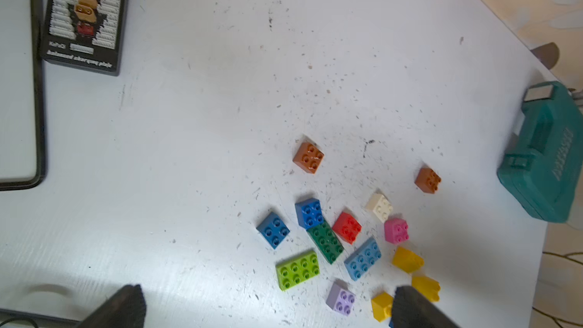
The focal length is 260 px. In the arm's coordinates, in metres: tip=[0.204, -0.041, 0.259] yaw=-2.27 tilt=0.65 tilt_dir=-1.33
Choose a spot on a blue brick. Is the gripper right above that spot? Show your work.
Blue brick: at (366, 255)
Where the gripper would land: (187, 205)
Offset right in the image ≈ 0.273 m
Offset up in the image ≈ -0.090 m
Image right, in the arm's axes = (cos(yaw), sin(yaw)) = (cos(-2.27), sin(-2.27)) = (-0.644, -0.765)
Image up, in the arm's axes = (-sin(yaw), cos(yaw)) = (0.765, -0.644)
Move = offset right × image right + offset up × image up = 0.273 × (-0.644, -0.765) + (-0.090) × (0.765, -0.644) = (-0.245, -0.151) m
New position = tip + move = (0.204, -0.041) + (-0.245, -0.151) = (-0.041, -0.192) m
Distance to move = √((-0.245)² + (-0.151)²) = 0.288 m
Lined up (within 0.02 m)? 0.288 ≥ 0.02, so no
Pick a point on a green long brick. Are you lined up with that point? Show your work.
Green long brick: at (299, 268)
Where the gripper would land: (187, 205)
Offset right in the image ≈ 0.153 m
Offset up in the image ≈ -0.091 m
Image right, in the arm's axes = (cos(yaw), sin(yaw)) = (cos(-2.27), sin(-2.27)) = (-0.644, -0.765)
Image up, in the arm's axes = (-sin(yaw), cos(yaw)) = (0.765, -0.644)
Move = offset right × image right + offset up × image up = 0.153 × (-0.644, -0.765) + (-0.091) × (0.765, -0.644) = (-0.168, -0.058) m
New position = tip + move = (0.204, -0.041) + (-0.168, -0.058) = (0.036, -0.099) m
Distance to move = √((-0.168)² + (-0.058)²) = 0.178 m
Lined up (within 0.02 m)? 0.178 ≥ 0.02, so no
